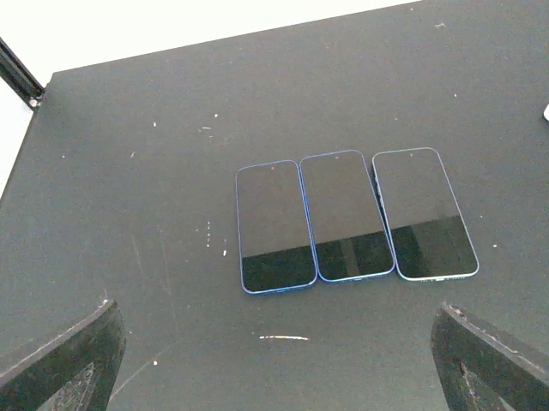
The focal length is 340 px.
Along the viewing direction, how far away is the phone at 430,239? Maybe 32.0 centimeters.
With respect to the gripper, is the phone at 430,239 located on the left or on the right? Looks like right.
